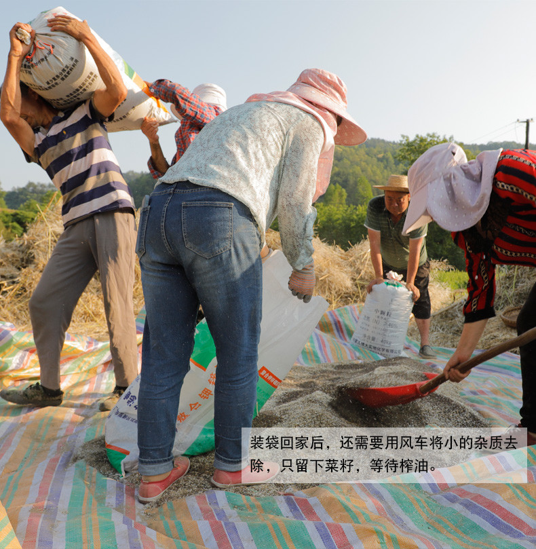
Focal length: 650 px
Input: Estimate the camera's range to the wide-brim sun hat @ x=449, y=187.
Output: approx. 1.99 meters
Input: What's the distance from my viewpoint to the brown trousers?
Output: approx. 2.53 meters
Input: As seen in the photo, which lies farther from the camera: the surface at x=63, y=279 or the woven plastic sack @ x=203, y=368?
Output: the surface at x=63, y=279
Input: Could you estimate how far the pink canvas shoe @ x=245, y=476 is from the camera?
Output: approx. 1.92 meters
